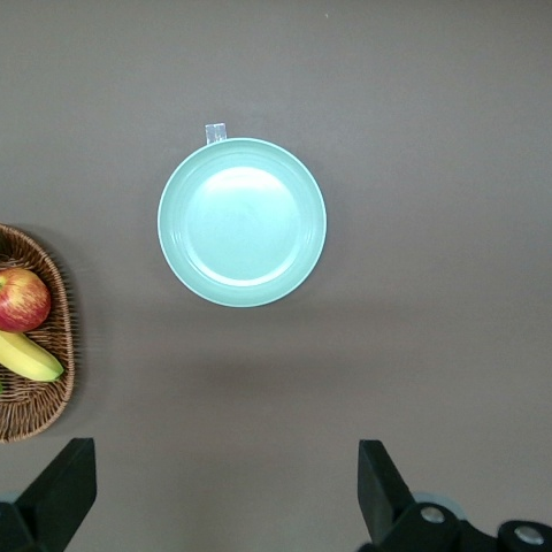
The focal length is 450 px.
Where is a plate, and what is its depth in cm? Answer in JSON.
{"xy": [242, 207], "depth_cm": 53.9}
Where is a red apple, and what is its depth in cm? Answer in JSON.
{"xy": [14, 298], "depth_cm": 49.5}
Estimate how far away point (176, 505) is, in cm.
60.4
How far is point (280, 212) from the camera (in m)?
0.54
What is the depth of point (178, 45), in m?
0.52
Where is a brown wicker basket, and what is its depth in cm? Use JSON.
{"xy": [27, 407], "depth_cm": 57.1}
